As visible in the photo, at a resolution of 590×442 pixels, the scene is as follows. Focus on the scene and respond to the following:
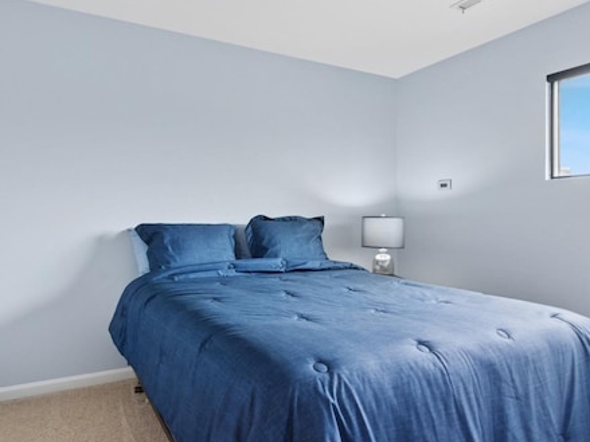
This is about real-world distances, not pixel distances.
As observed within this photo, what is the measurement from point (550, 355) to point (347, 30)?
248 centimetres

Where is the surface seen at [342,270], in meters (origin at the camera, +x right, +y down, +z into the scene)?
(0.31, 0.34, 2.82)

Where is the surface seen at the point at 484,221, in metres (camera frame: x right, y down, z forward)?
(1.44, 0.01, 3.31)

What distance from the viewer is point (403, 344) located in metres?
1.24

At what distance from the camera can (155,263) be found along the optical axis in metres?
2.45

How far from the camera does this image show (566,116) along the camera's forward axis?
297cm

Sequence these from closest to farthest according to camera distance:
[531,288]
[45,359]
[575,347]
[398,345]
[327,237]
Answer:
[398,345] → [575,347] → [45,359] → [531,288] → [327,237]

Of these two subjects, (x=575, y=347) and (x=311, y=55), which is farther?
(x=311, y=55)

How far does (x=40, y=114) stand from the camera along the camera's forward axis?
8.07ft

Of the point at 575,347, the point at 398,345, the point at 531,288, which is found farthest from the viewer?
the point at 531,288

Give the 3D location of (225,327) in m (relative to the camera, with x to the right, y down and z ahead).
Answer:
(-0.24, 0.36, 1.36)

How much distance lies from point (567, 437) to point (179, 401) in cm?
132

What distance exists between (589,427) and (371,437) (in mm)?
981

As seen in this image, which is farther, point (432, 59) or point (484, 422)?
point (432, 59)

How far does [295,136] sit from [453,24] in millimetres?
1351

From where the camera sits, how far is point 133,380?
263 centimetres

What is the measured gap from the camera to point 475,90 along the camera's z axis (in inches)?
135

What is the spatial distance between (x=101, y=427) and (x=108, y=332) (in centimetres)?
75

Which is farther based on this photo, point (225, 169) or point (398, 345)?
point (225, 169)

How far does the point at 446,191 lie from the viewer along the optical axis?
3.63m

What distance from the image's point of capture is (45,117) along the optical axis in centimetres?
247

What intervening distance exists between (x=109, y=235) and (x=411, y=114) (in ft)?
9.43

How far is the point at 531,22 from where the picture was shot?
3014mm
